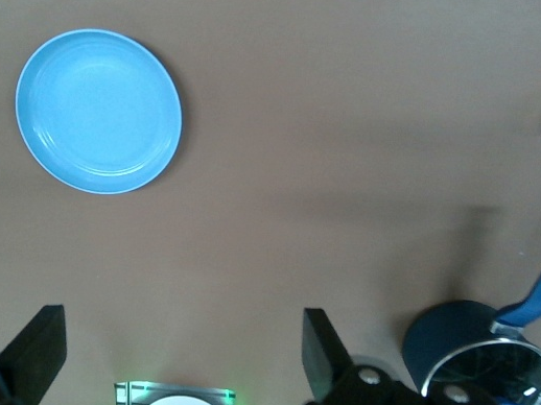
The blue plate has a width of 0.198 m.
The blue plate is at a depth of 0.489 m.
